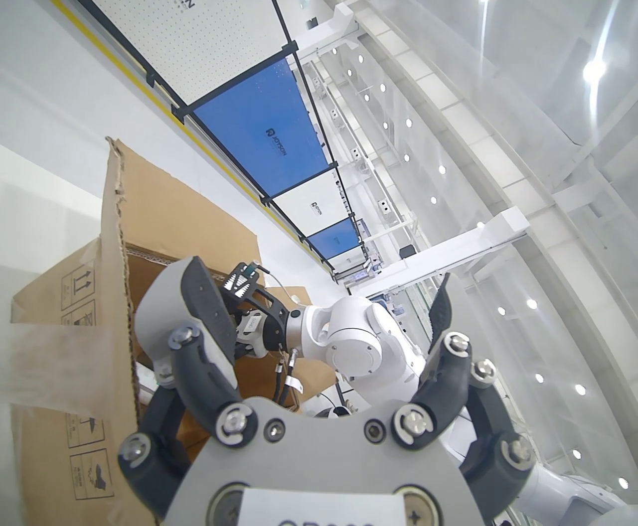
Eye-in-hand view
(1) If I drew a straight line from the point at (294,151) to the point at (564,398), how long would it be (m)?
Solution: 7.46
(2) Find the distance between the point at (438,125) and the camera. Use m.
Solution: 5.59
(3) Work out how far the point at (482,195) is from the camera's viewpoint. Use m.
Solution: 5.33
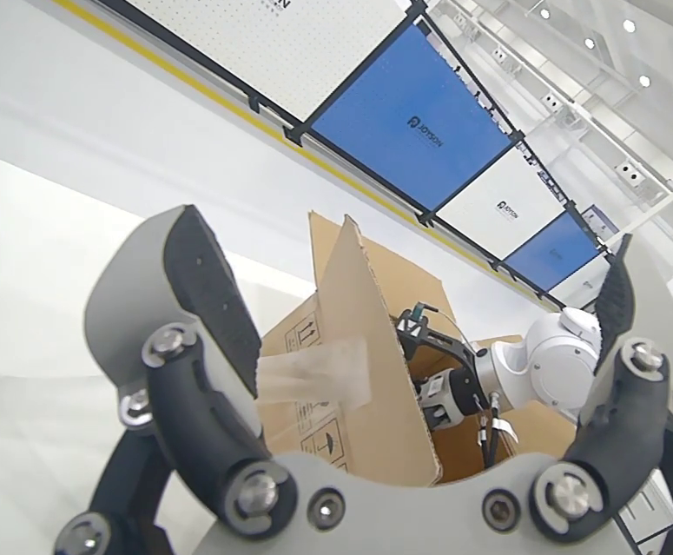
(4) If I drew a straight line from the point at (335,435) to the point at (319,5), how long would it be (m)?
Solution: 2.37
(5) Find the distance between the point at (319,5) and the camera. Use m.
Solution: 2.11
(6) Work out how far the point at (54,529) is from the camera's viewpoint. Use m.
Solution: 0.36
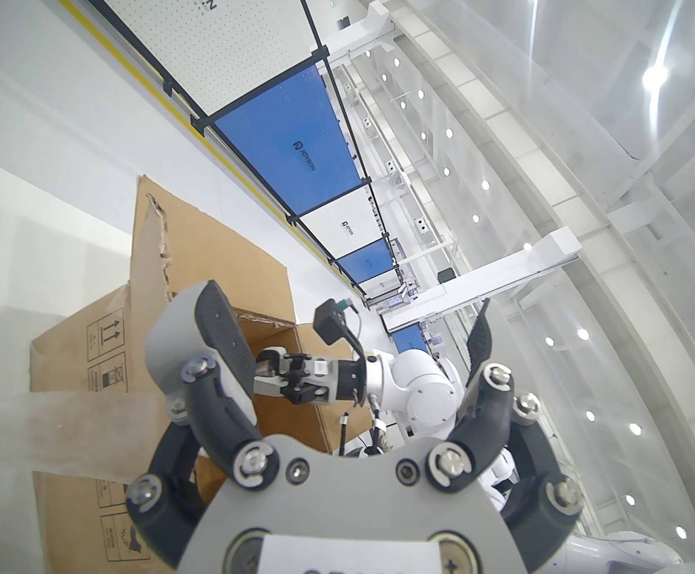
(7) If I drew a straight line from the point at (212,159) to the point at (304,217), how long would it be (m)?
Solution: 1.39
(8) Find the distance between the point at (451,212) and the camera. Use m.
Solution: 6.99
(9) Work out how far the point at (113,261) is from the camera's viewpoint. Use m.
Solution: 0.38
